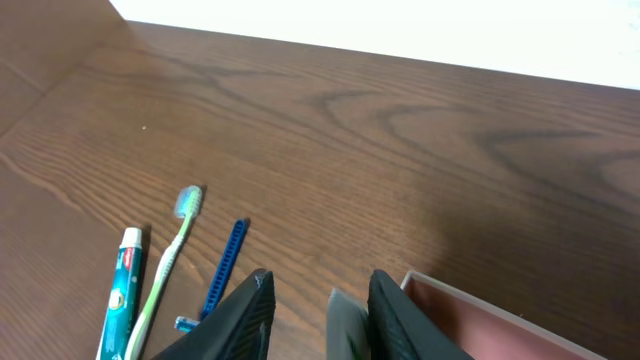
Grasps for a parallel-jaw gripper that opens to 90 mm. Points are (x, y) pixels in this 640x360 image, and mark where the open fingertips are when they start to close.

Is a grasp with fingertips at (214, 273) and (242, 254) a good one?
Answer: No

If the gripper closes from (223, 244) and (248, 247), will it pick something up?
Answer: Yes

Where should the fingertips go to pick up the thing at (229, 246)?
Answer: [[214, 260], [242, 267]]

